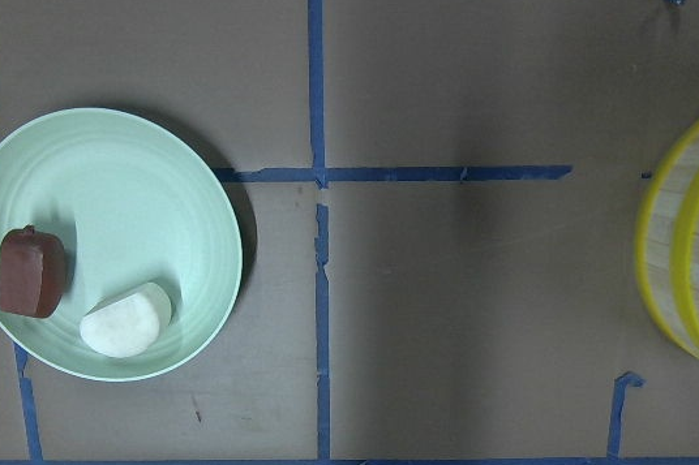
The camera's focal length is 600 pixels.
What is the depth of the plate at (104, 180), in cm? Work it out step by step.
Actual span ≈ 19.7 cm
Edge pixels: (1, 143), (204, 345)
Apparent span = sqrt((204 - 1)^2 + (345 - 143)^2) = 286 px
Depth = focal length * actual span / apparent span = 600 * 19.7 / 286 = 41.3 cm
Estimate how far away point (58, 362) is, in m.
0.46
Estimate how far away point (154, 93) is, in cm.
43.1
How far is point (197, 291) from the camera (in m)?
0.46
